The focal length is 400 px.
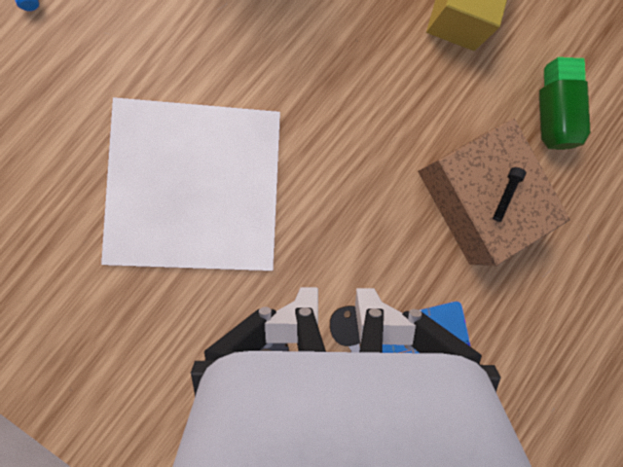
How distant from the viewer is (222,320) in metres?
0.212

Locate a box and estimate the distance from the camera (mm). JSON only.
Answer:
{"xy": [481, 190], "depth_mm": 204}

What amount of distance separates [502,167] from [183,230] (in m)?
0.168

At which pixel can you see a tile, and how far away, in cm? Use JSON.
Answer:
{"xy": [191, 186], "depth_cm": 21.1}

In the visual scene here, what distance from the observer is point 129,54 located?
21.2 cm

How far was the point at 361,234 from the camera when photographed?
8.81 inches

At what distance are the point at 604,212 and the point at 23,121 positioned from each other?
331 mm

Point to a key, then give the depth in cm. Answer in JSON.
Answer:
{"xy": [346, 328], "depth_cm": 21.7}

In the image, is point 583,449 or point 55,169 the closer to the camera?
point 55,169

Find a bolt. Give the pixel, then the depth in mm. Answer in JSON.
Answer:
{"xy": [509, 192], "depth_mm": 200}

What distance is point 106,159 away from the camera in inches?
8.19

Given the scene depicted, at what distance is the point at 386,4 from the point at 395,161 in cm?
9.2

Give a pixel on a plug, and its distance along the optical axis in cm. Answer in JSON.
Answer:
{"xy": [565, 104], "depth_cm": 22.3}

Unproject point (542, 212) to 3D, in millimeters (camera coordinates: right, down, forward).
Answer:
(120, -11, 207)

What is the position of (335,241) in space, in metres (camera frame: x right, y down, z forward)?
(0.013, 0.005, 0.222)

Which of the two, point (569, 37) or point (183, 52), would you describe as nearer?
point (183, 52)

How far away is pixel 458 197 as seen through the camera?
0.669ft

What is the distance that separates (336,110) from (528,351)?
178 millimetres

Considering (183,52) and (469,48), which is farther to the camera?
(469,48)

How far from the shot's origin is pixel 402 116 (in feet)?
0.756

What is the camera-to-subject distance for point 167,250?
20.7 centimetres

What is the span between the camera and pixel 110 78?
0.210 metres
